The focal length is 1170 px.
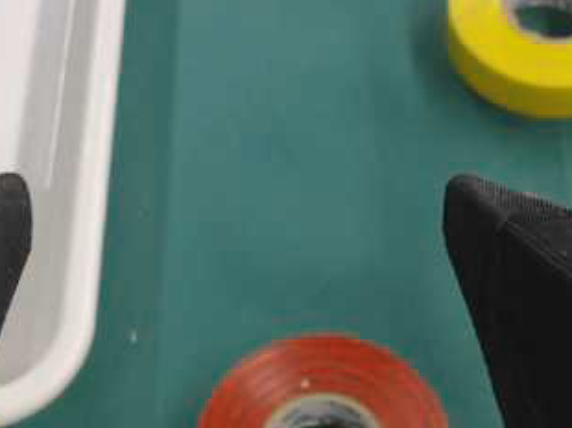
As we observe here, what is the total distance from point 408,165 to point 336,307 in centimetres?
6.1

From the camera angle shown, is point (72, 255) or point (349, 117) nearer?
point (72, 255)

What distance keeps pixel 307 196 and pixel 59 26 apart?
0.400 ft

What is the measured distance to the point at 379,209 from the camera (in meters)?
0.404

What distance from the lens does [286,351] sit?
35.8cm

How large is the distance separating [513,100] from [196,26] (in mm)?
123

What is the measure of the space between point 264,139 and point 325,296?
66 millimetres

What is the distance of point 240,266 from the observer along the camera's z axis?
393 millimetres

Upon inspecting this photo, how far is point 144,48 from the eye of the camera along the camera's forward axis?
1.448 ft

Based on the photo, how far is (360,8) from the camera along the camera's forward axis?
1.479 ft

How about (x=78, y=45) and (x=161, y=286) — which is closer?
(x=161, y=286)

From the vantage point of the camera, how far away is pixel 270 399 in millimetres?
350

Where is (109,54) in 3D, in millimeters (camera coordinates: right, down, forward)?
(-59, -54, 390)

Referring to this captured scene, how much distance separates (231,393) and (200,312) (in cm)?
4.1

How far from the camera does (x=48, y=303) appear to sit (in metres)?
0.385

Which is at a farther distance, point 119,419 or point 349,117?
point 349,117

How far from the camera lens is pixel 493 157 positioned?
415mm

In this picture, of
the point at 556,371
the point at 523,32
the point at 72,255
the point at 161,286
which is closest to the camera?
the point at 556,371

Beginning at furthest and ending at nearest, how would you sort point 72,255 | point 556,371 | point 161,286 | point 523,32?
point 523,32 > point 161,286 > point 72,255 > point 556,371

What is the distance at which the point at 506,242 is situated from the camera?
0.460 ft

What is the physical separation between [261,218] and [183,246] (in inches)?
1.11

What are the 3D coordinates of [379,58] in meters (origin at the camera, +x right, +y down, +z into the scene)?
(0.035, -0.058, 0.438)

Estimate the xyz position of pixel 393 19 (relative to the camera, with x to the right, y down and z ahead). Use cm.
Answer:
(4.1, -7.4, 44.8)
